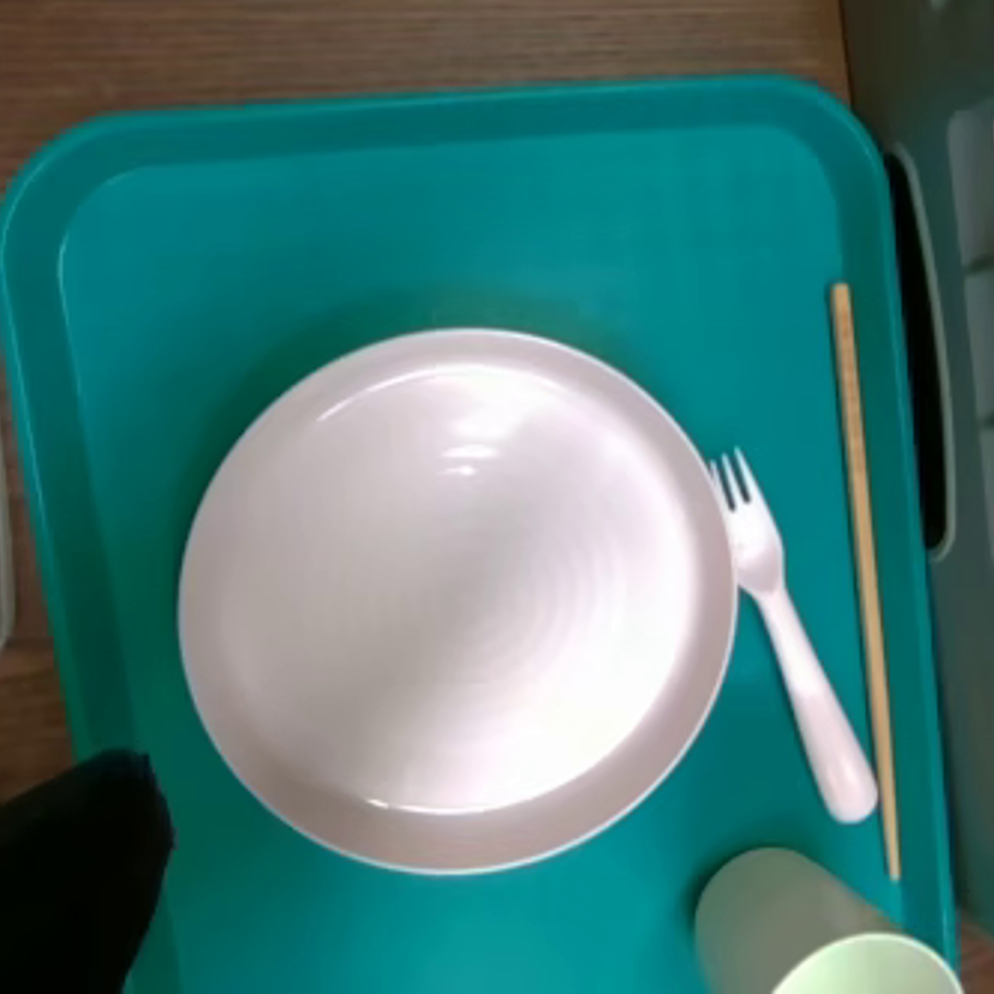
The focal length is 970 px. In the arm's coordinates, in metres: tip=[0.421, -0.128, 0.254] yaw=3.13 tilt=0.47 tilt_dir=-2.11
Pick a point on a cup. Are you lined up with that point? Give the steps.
Cup: pixel (795, 938)
Going straight down, the gripper lands at: (448, 516)
Error right in the picture ≈ 0.105 m
Error up in the picture ≈ -0.130 m
Picture right, in the arm's axes = (cos(yaw), sin(yaw)) = (cos(3.13), sin(3.13)) = (-1.000, 0.012)
Picture up, in the arm's axes = (-sin(yaw), cos(yaw)) = (-0.012, -1.000)
Move = error right × picture right + error up × picture up = 0.105 × (-1.000, 0.012) + (-0.130) × (-0.012, -1.000) = (-0.103, 0.131) m
New position = tip + move = (0.421, -0.128) + (-0.103, 0.131) = (0.318, 0.003) m
Distance to move = √((-0.103)² + 0.131²) = 0.167 m
Lined up (within 0.02 m)? 0.167 ≥ 0.02, so no
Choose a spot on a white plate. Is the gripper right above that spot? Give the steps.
White plate: pixel (464, 595)
Going straight down, the gripper lands at: (448, 516)
Error right in the picture ≈ 0.005 m
Error up in the picture ≈ -0.028 m
Picture right, in the arm's axes = (cos(yaw), sin(yaw)) = (cos(3.13), sin(3.13)) = (-1.000, 0.012)
Picture up, in the arm's axes = (-sin(yaw), cos(yaw)) = (-0.012, -1.000)
Move = error right × picture right + error up × picture up = 0.005 × (-1.000, 0.012) + (-0.028) × (-0.012, -1.000) = (-0.005, 0.028) m
New position = tip + move = (0.421, -0.128) + (-0.005, 0.028) = (0.416, -0.100) m
Distance to move = √((-0.005)² + 0.028²) = 0.028 m
Lined up (within 0.02 m)? 0.028 ≥ 0.02, so no
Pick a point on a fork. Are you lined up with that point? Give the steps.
Fork: pixel (828, 738)
Going straight down, the gripper lands at: (448, 516)
Error right in the picture ≈ 0.144 m
Error up in the picture ≈ -0.088 m
Picture right, in the arm's axes = (cos(yaw), sin(yaw)) = (cos(3.13), sin(3.13)) = (-1.000, 0.012)
Picture up, in the arm's axes = (-sin(yaw), cos(yaw)) = (-0.012, -1.000)
Move = error right × picture right + error up × picture up = 0.144 × (-1.000, 0.012) + (-0.088) × (-0.012, -1.000) = (-0.143, 0.090) m
New position = tip + move = (0.421, -0.128) + (-0.143, 0.090) = (0.278, -0.038) m
Distance to move = √((-0.143)² + 0.090²) = 0.169 m
Lined up (within 0.02 m)? 0.169 ≥ 0.02, so no
